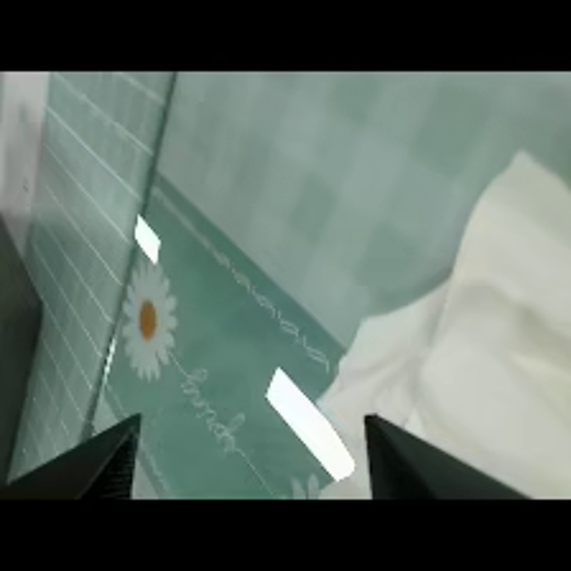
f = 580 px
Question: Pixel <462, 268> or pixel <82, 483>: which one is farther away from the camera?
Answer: Pixel <462, 268>

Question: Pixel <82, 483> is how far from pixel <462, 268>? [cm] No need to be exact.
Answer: Roughly 24 cm

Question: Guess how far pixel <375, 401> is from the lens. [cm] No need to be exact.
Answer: Roughly 36 cm

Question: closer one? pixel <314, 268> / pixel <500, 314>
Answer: Pixel <500, 314>

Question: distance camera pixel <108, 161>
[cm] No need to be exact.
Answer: Roughly 71 cm

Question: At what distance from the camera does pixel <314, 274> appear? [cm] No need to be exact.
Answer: Roughly 41 cm

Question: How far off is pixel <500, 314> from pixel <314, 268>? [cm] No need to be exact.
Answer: Roughly 14 cm

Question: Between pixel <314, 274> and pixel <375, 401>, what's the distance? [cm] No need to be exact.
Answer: Roughly 10 cm

